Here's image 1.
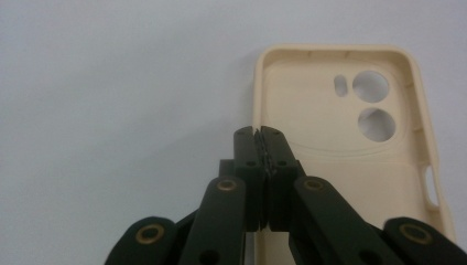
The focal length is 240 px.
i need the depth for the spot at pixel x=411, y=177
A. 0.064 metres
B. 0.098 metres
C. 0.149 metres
B.
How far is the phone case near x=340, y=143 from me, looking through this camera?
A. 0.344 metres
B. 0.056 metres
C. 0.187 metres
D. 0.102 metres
D.
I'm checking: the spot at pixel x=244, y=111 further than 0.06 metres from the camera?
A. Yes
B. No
A.
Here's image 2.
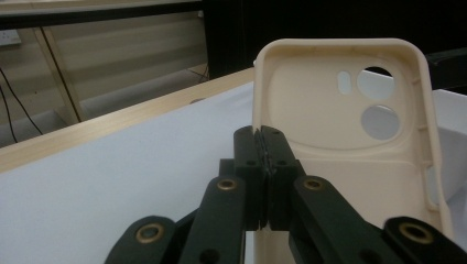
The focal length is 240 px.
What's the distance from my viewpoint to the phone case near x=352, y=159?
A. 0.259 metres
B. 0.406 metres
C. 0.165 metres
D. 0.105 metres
D.
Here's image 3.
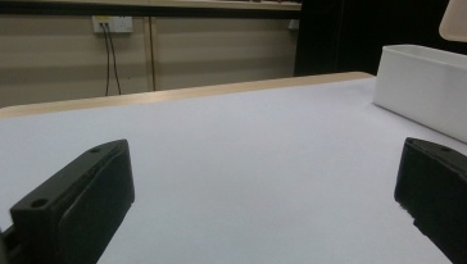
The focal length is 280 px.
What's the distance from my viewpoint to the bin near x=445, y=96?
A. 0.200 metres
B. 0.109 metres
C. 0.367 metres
C.
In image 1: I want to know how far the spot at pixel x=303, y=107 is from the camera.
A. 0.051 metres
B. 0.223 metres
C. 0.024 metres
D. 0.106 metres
D.
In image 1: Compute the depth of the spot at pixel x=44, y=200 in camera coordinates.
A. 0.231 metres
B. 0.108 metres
B.
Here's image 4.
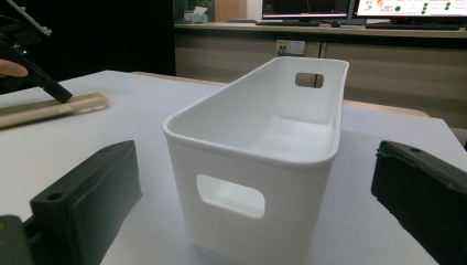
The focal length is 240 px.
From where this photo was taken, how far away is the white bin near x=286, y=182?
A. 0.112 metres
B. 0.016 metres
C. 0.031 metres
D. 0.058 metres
A.
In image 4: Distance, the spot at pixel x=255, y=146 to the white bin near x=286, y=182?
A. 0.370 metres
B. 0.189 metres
B.
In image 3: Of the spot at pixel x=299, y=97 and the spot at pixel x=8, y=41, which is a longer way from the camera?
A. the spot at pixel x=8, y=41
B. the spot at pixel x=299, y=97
A.
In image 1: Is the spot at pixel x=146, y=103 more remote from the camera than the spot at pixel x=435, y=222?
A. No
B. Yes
B.
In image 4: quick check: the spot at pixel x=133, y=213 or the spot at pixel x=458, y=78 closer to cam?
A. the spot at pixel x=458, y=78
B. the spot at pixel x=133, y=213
B.
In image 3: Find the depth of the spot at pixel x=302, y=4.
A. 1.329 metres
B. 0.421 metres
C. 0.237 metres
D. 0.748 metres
A.
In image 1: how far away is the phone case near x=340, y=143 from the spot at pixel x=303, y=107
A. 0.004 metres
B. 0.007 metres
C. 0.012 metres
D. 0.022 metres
D.
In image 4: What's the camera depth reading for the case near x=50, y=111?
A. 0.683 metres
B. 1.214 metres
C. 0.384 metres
C.
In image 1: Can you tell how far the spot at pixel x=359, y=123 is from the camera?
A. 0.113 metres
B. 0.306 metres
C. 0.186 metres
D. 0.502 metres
A.
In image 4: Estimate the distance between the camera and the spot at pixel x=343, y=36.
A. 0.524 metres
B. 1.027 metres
B.
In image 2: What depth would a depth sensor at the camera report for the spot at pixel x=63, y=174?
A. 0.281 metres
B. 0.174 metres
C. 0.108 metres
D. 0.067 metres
A.
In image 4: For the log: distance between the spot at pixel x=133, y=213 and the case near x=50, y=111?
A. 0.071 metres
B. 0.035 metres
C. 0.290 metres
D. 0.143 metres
C.
